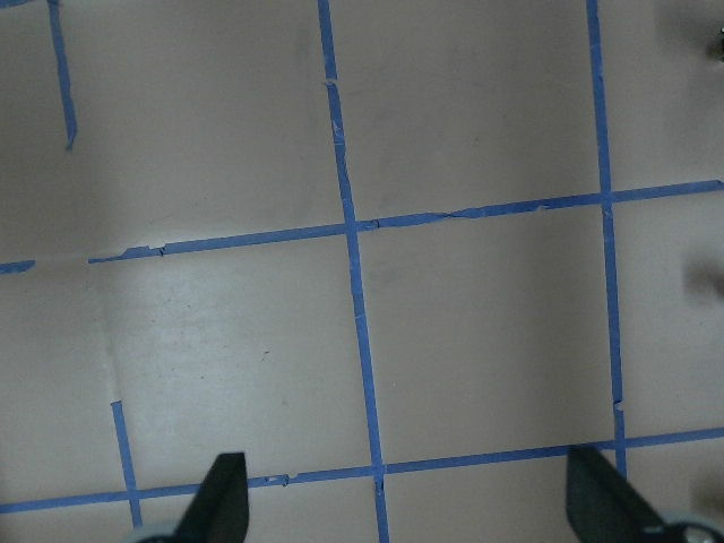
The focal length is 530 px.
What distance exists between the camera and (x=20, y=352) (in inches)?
20.22

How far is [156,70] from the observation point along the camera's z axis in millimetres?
481

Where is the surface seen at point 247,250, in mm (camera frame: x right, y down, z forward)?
(-111, -20, 499)

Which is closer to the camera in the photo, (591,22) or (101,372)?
(591,22)

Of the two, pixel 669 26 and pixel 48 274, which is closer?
pixel 669 26

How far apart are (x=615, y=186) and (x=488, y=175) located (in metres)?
0.119

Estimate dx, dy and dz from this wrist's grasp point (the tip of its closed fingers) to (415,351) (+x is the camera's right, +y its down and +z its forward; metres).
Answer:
(0.038, 0.019, 0.349)

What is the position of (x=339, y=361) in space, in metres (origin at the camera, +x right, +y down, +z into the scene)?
(-0.024, 0.087, 0.511)

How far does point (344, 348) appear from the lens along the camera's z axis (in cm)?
51.0

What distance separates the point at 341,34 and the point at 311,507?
17.95 inches

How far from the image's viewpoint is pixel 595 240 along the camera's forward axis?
1.623 feet

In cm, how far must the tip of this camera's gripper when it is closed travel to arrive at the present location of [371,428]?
37.1

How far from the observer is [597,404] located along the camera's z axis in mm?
513

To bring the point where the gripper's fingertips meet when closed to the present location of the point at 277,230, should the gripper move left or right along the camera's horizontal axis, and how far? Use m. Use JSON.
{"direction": "left", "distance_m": 0.094}

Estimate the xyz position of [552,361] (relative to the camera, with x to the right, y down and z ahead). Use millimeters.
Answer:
(182, 87, 509)

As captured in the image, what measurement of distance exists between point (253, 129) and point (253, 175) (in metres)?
0.042

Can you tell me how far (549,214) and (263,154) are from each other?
0.273 metres

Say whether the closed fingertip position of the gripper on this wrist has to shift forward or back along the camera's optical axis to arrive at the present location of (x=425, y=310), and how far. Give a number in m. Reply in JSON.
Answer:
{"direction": "forward", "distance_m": 0.344}

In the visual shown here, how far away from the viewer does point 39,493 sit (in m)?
0.530

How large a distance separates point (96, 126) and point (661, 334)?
56.8 cm

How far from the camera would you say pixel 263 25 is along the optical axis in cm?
47.5

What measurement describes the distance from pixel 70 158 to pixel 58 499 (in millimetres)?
341

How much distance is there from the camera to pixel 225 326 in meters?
0.508

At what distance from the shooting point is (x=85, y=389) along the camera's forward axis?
1.697 feet
